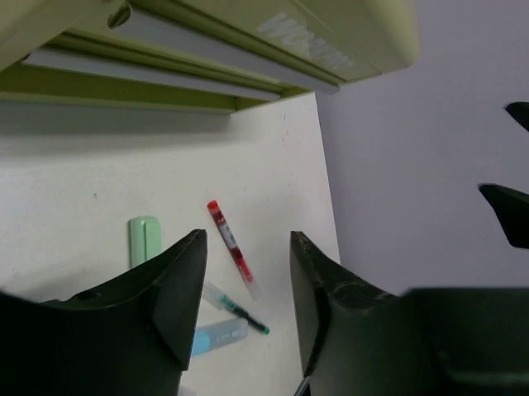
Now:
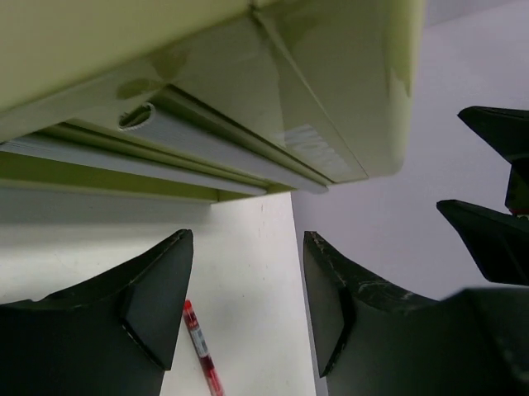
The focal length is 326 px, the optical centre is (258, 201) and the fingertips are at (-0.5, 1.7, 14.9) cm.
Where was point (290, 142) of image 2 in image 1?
[274, 34]
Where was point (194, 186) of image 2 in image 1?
[208, 93]
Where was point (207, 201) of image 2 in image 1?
[226, 111]
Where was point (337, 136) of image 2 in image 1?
[318, 24]
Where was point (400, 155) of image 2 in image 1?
[404, 44]
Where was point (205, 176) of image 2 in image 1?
[212, 80]
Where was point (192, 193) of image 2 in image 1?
[208, 102]
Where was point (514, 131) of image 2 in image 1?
out of view
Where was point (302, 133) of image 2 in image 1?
[282, 23]
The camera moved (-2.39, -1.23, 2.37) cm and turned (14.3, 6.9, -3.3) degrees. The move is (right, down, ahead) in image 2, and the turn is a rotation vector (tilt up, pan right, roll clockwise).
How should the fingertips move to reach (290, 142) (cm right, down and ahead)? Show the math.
In image 1: (274, 34)
Lens distortion: small
Corrected for the turn = (274, 34) rotated by (-14.3, -6.9, 3.3) degrees = (241, 127)
Disparity in x = 241 - 290 = -49 px
Pixels from centre = 241 - 258 = -17 px
Depth = (focal length × move right - pixels from centre × move ahead) / disparity = (326 × (-2.39) - (-17) × 2.37) / (-49) = (-779.14 - (-40.29)) / (-49) = -738.85 / (-49) = 15.1 cm
Right of the camera = (x - centre x) × depth / focal length = (290 - 258) × 15.1 / 326 = 1.5 cm
Down from the camera = (y - centre y) × depth / focal length = (142 - 201) × 15.1 / 326 = -2.7 cm
From the fingertips = (right, down, depth) - fingertips = (1.5, -2.7, 15.1) - (-0.5, 1.7, 14.9) = (2.0, -4.4, 0.2) cm
Between the fingers? no
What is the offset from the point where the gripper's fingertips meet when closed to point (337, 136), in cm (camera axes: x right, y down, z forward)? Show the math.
In image 1: (318, 24)
Lens distortion: small
Corrected for the turn = (318, 24) rotated by (-14.3, -6.9, 3.3) degrees = (281, 122)
Disparity in x = 281 - 337 = -56 px
Pixels from centre = 281 - 258 = 23 px
Depth = (focal length × move right - pixels from centre × move ahead) / disparity = (326 × (-2.39) - 23 × 2.37) / (-56) = (-779.14 - 54.51) / (-56) = -833.65 / (-56) = 14.9 cm
Right of the camera = (x - centre x) × depth / focal length = (337 - 258) × 14.9 / 326 = 3.6 cm
Down from the camera = (y - centre y) × depth / focal length = (136 - 201) × 14.9 / 326 = -3.0 cm
From the fingertips = (right, down, depth) - fingertips = (3.6, -3.0, 14.9) - (-0.5, 1.7, 14.9) = (4.1, -4.7, 0.0) cm
Between the fingers? no
